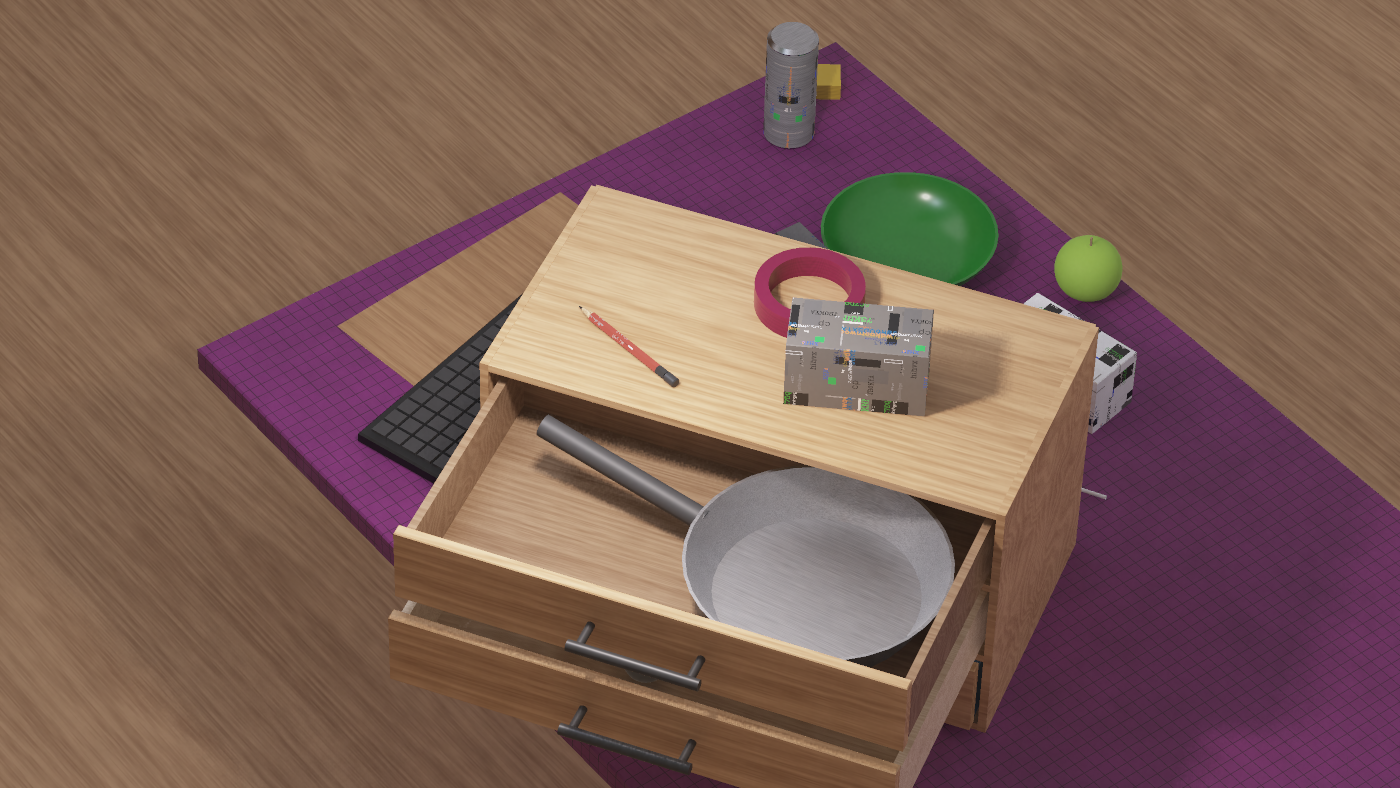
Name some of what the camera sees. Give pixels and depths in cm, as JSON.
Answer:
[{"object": "box", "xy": [858, 356], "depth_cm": 421.1}]

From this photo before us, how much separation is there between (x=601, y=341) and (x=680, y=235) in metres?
0.162

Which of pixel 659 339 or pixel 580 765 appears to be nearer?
pixel 659 339

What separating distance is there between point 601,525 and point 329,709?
102.3cm

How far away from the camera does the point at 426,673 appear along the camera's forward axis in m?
4.233

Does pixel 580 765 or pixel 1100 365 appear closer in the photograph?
pixel 1100 365

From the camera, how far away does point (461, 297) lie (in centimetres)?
476.9

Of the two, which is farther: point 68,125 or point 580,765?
point 68,125

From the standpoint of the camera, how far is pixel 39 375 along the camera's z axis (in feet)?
18.330

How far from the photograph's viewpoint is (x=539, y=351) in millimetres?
4305

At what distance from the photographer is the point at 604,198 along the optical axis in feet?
14.621

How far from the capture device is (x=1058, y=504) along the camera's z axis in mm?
4394

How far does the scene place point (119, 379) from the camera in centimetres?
558.5

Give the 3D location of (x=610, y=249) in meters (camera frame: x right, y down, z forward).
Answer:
(-0.083, -0.134, 4.405)

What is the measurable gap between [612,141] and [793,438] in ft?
5.665

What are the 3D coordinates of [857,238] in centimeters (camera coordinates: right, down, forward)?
(16.0, -15.8, 483.2)

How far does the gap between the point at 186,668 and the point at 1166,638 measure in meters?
1.288

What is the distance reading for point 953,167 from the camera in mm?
4928
